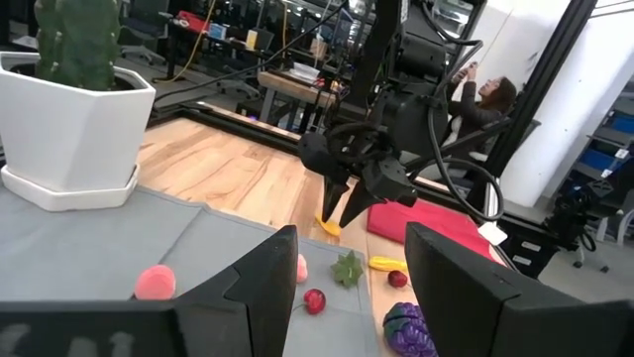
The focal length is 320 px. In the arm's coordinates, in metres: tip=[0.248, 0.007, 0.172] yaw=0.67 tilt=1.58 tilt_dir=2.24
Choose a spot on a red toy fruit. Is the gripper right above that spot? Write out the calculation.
Red toy fruit: at (313, 297)
Going straight down, the gripper lands: below the picture
Error right in the picture ≈ 0.038 m
Error up in the picture ≈ 0.173 m
Picture right, in the arm's axes = (cos(yaw), sin(yaw)) = (cos(0.67), sin(0.67)) = (0.784, 0.621)
Picture up, in the arm's axes = (-sin(yaw), cos(yaw)) = (-0.621, 0.784)
Move = error right * picture right + error up * picture up = 0.038 * (0.784, 0.621) + 0.173 * (-0.621, 0.784) = (-0.078, 0.159) m
Target = tip + move = (0.248, 0.007) + (-0.078, 0.159) = (0.170, 0.166) m
Distance to move = sqrt((-0.078)^2 + 0.159^2) = 0.177 m
Lined up (within 0.02 m)? 0.177 >= 0.02, so no
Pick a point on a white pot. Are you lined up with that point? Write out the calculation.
White pot: at (71, 128)
Going straight down, the gripper lands: below the picture
Error right in the picture ≈ -0.236 m
Error up in the picture ≈ 0.206 m
Picture right, in the arm's axes = (cos(yaw), sin(yaw)) = (cos(0.67), sin(0.67)) = (0.784, 0.621)
Picture up, in the arm's axes = (-sin(yaw), cos(yaw)) = (-0.621, 0.784)
Move = error right * picture right + error up * picture up = -0.236 * (0.784, 0.621) + 0.206 * (-0.621, 0.784) = (-0.313, 0.015) m
Target = tip + move = (0.248, 0.007) + (-0.313, 0.015) = (-0.065, 0.022) m
Distance to move = sqrt((-0.313)^2 + 0.015^2) = 0.313 m
Lined up (within 0.02 m)? 0.313 >= 0.02, so no
